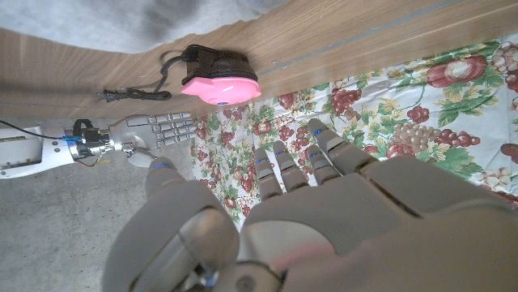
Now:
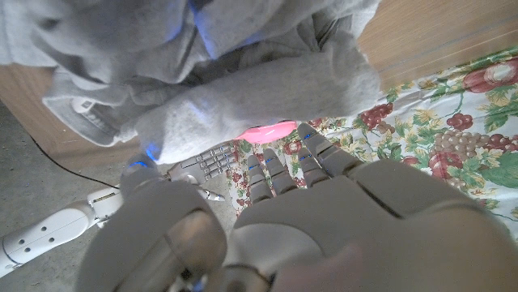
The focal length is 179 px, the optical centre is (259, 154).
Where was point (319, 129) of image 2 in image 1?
[290, 111]
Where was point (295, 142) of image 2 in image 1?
[264, 122]
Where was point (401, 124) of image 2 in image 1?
[367, 112]
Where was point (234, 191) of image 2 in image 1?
[198, 170]
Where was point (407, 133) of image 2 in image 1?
[371, 121]
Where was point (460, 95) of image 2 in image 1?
[422, 88]
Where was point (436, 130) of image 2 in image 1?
[397, 120]
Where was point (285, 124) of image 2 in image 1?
[245, 81]
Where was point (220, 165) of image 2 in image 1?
[178, 132]
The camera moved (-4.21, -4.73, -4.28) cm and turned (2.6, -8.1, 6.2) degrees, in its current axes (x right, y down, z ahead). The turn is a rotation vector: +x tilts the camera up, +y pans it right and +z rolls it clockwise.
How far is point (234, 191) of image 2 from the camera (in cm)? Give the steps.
Match in image 1: (198, 170)
Lens distortion: small
Without the rotation = (198, 170) rotated by (-2.6, 8.1, -6.2) degrees = (227, 182)
Parallax in y = 182 − 191 = -9 px, too small to triangulate
Estimated depth ≈ 124.4 cm
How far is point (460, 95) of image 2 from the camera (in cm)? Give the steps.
Match in image 1: (422, 88)
Lens distortion: small
Without the rotation = (422, 88) rotated by (-2.6, 8.1, -6.2) degrees = (462, 67)
Parallax in y = 67 − 95 = -28 px
Pixels from centre = 67 − 154 = -87 px
Depth = (focal length × move down − pixels from centre × move ahead) / parallax = (179 × (-4.73) − (-87) × (-4.28)) / (-28) = (-846.67 − 372.36) / (-28) = -1219.03 / (-28) = 43.5 cm
